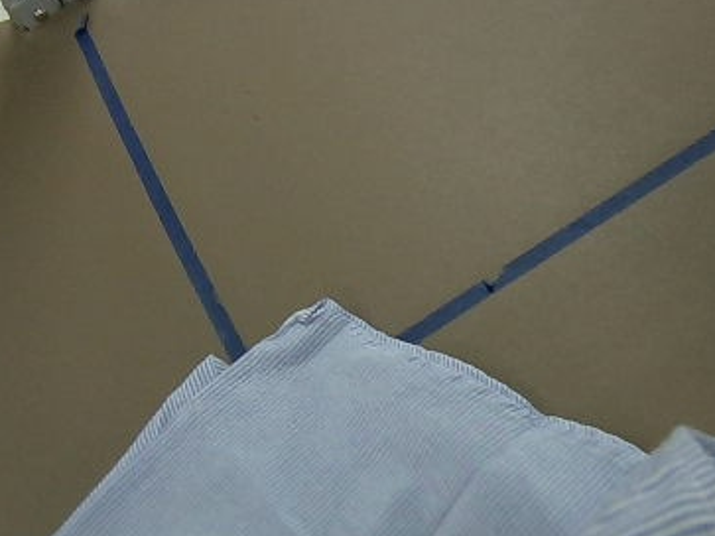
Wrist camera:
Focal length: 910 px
**Less than 100 cm between the lens and pixel [2, 58]? Return a boolean.**
True

**Less than 21 cm between the lens and pixel [682, 115]? Return a boolean.**
False

**Less than 100 cm between the lens and pixel [32, 62]? Return a boolean.**
True

**Less than 86 cm between the lens and pixel [483, 373]? Return a boolean.**
True

**Less than 20 cm between the lens and pixel [513, 375]? Return a boolean.**
False

**Less than 92 cm between the lens and pixel [81, 152]? Return a boolean.**
True

**In this picture, how far from the camera is pixel [231, 85]?**
57.5 cm.

**Measure the straight-line distance from pixel [81, 152] to pixel [513, 375].**
32.4 cm.

